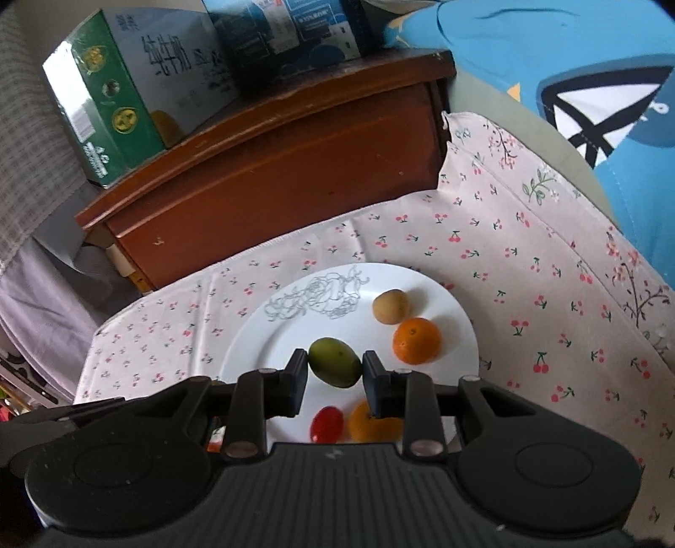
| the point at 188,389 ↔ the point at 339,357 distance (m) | 0.071 |
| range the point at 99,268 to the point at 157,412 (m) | 0.591 |
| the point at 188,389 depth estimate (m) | 0.081 |
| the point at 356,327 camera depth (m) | 0.256 |
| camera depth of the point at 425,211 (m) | 0.332 |
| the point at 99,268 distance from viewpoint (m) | 0.490 |
